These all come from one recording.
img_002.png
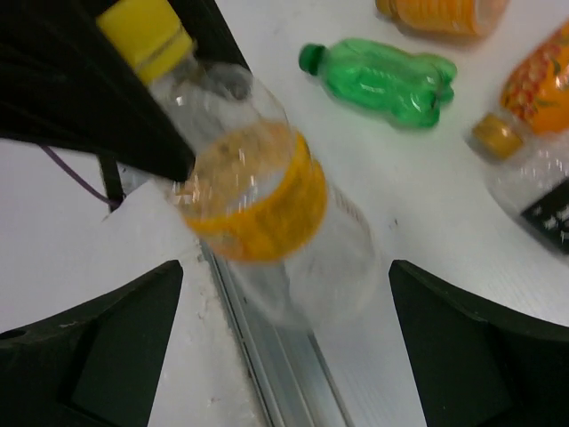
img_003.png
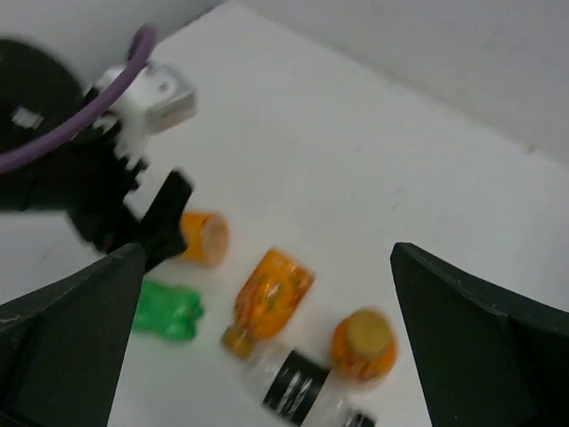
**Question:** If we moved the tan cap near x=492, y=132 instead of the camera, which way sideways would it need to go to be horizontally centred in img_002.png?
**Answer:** left

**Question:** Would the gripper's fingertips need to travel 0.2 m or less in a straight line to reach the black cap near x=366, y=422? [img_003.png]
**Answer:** no

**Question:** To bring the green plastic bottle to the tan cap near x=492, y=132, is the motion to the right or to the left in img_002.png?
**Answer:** right

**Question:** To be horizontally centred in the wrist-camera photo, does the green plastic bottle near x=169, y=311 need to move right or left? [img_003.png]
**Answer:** right

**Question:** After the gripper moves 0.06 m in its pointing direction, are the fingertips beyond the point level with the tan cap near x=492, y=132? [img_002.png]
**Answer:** no

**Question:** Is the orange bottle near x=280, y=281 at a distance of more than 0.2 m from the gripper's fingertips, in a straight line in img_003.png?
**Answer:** yes

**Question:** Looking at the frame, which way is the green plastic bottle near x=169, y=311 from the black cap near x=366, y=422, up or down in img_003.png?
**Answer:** up

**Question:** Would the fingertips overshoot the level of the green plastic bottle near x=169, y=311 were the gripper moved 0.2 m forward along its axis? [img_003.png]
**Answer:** yes

